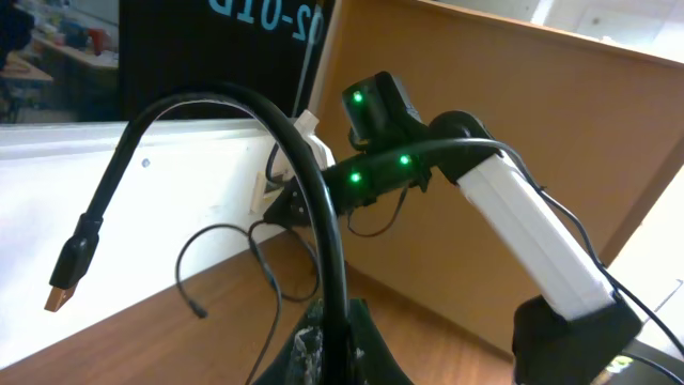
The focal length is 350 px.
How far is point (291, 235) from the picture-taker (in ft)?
3.970

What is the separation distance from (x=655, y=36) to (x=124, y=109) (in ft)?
8.480

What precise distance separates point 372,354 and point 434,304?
105.9 centimetres

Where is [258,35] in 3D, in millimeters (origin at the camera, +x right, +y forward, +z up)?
(-199, 813, 369)

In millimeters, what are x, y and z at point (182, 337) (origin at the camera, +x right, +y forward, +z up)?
(-329, 706, -296)

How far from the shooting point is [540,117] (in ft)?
2.638

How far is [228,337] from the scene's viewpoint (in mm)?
739

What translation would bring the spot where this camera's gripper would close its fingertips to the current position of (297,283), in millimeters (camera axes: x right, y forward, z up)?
(-126, 881, -222)

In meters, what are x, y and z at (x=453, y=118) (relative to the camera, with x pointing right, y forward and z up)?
(0.110, 0.345, 0.074)

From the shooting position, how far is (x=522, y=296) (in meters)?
0.913

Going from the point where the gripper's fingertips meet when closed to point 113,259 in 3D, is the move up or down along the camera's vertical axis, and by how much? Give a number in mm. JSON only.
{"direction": "down", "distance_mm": 93}

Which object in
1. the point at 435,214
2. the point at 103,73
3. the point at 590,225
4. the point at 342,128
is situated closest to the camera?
the point at 103,73

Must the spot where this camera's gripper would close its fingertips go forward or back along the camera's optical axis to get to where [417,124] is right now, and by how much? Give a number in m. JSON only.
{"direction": "forward", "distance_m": 0.276}

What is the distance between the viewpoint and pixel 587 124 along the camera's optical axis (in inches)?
30.05

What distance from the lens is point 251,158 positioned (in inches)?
35.29

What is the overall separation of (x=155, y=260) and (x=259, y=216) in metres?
0.339

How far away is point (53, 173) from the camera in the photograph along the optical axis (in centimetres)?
50.6

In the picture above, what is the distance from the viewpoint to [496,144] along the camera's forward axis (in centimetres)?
33.9

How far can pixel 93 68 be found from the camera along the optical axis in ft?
1.791

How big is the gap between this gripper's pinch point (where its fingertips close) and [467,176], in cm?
29.3

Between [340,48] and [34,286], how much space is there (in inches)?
34.86

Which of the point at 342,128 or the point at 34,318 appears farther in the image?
the point at 342,128

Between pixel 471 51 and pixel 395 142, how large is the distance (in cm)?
59.9

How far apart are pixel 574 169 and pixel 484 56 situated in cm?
33.8

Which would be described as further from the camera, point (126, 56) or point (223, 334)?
point (223, 334)

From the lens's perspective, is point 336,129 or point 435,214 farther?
point 336,129

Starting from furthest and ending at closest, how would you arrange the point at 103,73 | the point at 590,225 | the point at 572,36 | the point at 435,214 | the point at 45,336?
the point at 435,214
the point at 590,225
the point at 572,36
the point at 45,336
the point at 103,73
